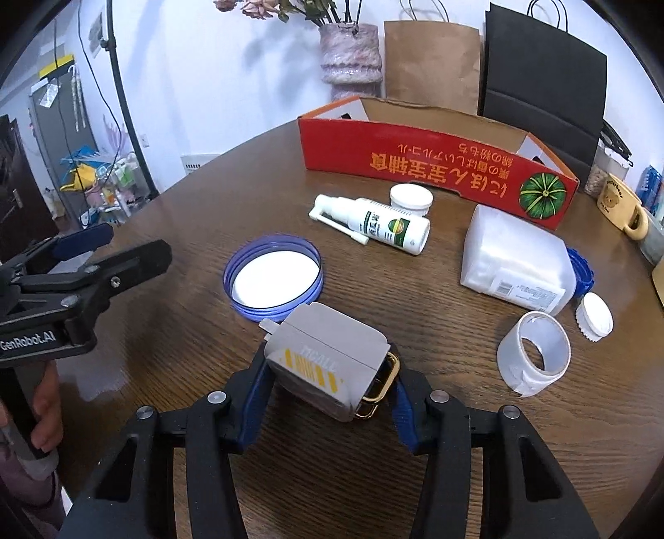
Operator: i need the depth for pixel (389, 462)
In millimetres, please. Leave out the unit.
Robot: 95
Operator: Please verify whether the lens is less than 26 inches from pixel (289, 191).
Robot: yes
